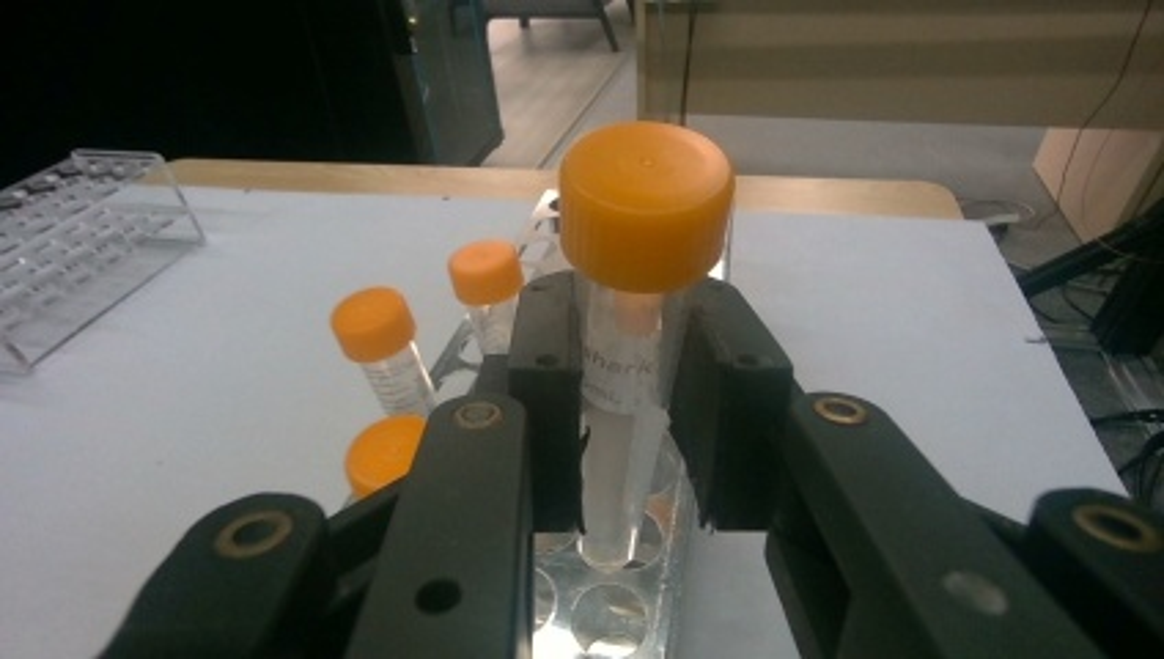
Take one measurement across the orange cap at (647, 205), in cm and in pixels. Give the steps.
Real size ≈ 1.9 cm
Endpoints: (647, 122), (647, 292)
Size in the image = 292 - 122 = 170 px
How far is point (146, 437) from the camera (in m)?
0.31
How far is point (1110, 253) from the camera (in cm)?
114.4
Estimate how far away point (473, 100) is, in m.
1.92
